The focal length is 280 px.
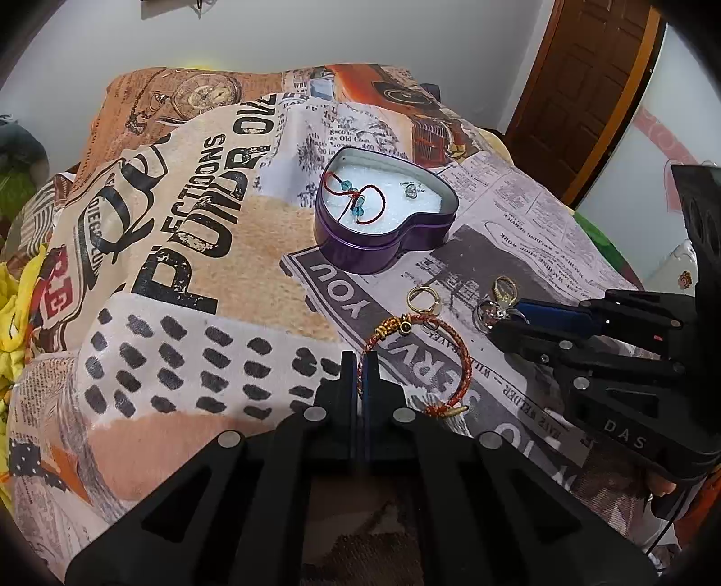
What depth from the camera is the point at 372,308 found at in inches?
6.19

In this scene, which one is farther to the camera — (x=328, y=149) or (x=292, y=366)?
(x=328, y=149)

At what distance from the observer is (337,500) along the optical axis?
0.227 ft

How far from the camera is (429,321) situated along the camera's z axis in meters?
0.15

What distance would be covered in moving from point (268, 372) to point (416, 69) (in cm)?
168.1

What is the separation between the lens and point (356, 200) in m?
0.17

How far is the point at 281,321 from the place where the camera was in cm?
12.8

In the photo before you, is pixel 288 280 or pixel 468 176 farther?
pixel 468 176

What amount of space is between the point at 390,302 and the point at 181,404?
0.12 m

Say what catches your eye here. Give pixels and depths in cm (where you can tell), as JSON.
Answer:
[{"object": "red braided bracelet", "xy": [412, 360]}, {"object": "printed blanket", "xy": [189, 252], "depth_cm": 11.6}]

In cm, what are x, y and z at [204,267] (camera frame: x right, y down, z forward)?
(-7.6, -1.1, 11.9)

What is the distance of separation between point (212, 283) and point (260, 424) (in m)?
0.07

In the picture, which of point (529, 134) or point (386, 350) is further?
point (529, 134)

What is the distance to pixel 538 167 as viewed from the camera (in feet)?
5.03

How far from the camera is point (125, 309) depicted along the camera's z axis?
0.08m

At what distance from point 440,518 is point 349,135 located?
29.0cm

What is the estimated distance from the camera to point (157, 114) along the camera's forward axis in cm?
28.2

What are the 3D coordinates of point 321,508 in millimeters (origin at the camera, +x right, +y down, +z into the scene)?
(-13, 68, 67)
